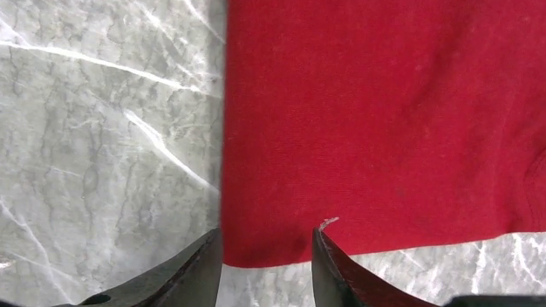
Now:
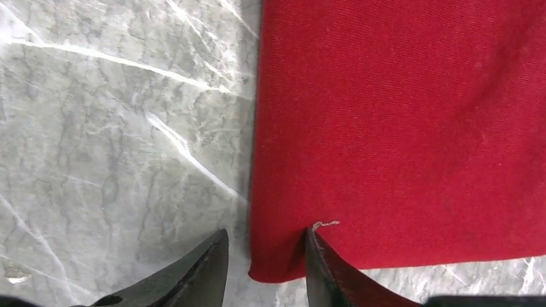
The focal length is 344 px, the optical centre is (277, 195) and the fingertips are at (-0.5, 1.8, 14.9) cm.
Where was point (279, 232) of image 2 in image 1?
[249, 219]
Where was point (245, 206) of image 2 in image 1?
[217, 195]
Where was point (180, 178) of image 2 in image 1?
[155, 169]
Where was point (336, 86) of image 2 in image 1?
[292, 85]
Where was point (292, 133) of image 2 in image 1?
[257, 127]
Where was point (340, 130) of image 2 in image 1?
[298, 124]
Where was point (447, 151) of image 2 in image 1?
[396, 143]
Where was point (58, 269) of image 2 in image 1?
[41, 254]
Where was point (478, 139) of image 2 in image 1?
[422, 132]
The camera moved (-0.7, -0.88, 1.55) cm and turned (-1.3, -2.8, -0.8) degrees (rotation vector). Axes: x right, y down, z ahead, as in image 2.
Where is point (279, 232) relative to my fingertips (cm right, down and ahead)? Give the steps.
Same point in image 1: (249, 219)
Lens distortion: small
Without the rotation = (249, 219) rotated by (1.3, 2.8, 0.8) degrees = (266, 211)
Parallax in y = 211 - 232 = -21 px
Pixels from centre = 211 - 195 = 16 px
Depth = (focal length * move down - pixels from centre * move ahead) / parallax = (344 * (-0.88) - 16 * 1.55) / (-21) = (-302.72 - 24.8) / (-21) = -327.52 / (-21) = 15.6 cm
Right of the camera = (x - centre x) * depth / focal length = (279 - 277) * 15.6 / 344 = 0.1 cm
Down from the camera = (y - centre y) * depth / focal length = (232 - 195) * 15.6 / 344 = 1.7 cm
From the fingertips = (right, down, depth) - fingertips = (0.1, 1.7, 15.6) - (-0.5, 1.8, 14.9) = (0.6, -0.1, 0.7) cm
If I closed now, would that point be between the fingertips? maybe
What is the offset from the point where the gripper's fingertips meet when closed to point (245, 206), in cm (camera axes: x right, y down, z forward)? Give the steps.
Same point in image 1: (217, 195)
Lens distortion: small
Without the rotation = (217, 195) rotated by (1.3, 2.8, 0.8) degrees = (234, 187)
Parallax in y = 187 - 206 = -19 px
Pixels from centre = 187 - 195 = -8 px
Depth = (focal length * move down - pixels from centre * move ahead) / parallax = (344 * (-0.88) - (-8) * 1.55) / (-19) = (-302.72 - (-12.4)) / (-19) = -290.32 / (-19) = 15.3 cm
Right of the camera = (x - centre x) * depth / focal length = (245 - 277) * 15.3 / 344 = -1.4 cm
Down from the camera = (y - centre y) * depth / focal length = (206 - 195) * 15.3 / 344 = 0.5 cm
From the fingertips = (right, down, depth) - fingertips = (-1.4, 0.5, 15.3) - (-0.5, 1.8, 14.9) = (-0.9, -1.3, 0.4) cm
If I closed now, would that point be between the fingertips? maybe
